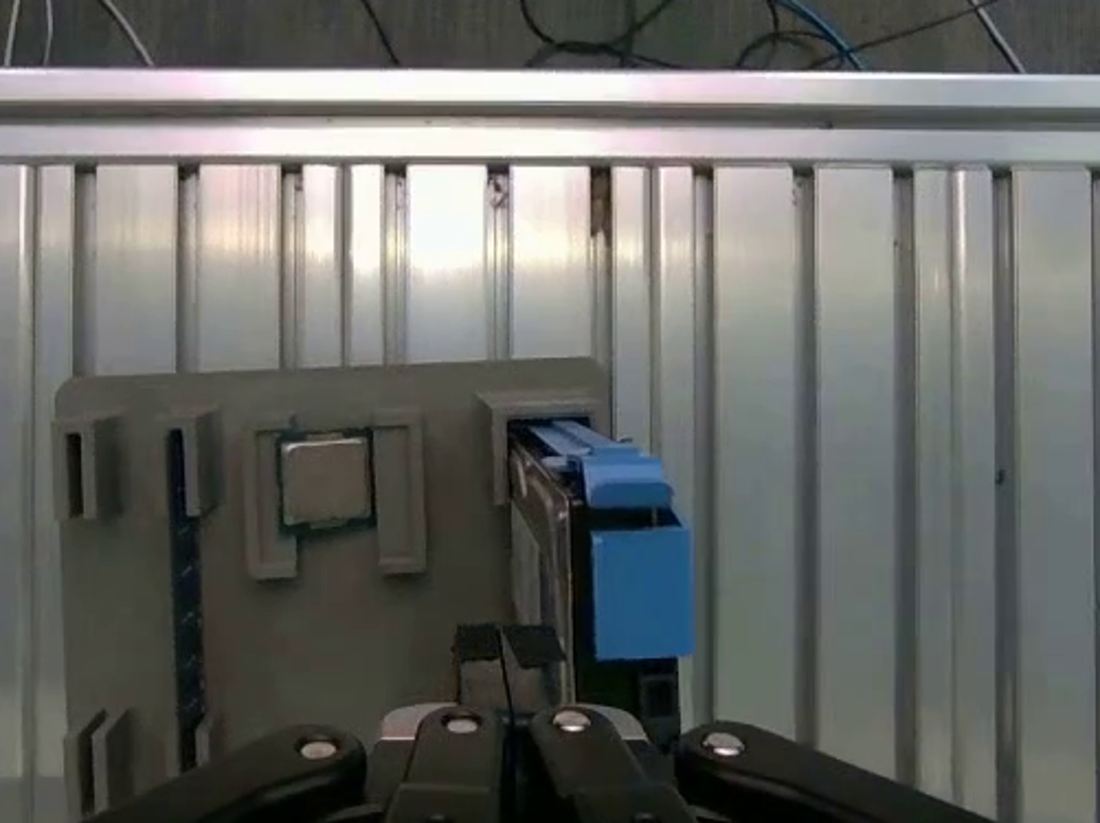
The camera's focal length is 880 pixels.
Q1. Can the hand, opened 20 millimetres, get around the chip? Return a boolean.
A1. False

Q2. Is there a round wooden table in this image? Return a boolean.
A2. False

